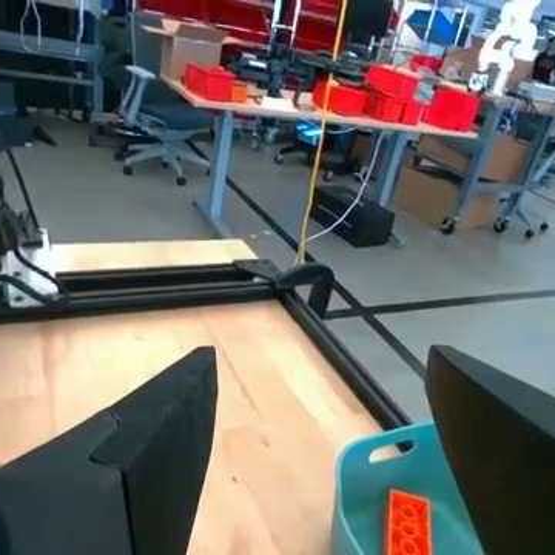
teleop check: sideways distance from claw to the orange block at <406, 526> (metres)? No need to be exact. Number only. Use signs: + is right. +0.09
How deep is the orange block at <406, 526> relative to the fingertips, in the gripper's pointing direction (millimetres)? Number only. 187
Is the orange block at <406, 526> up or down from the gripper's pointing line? down
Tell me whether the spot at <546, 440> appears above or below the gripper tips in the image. below
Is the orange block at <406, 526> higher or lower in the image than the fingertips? lower
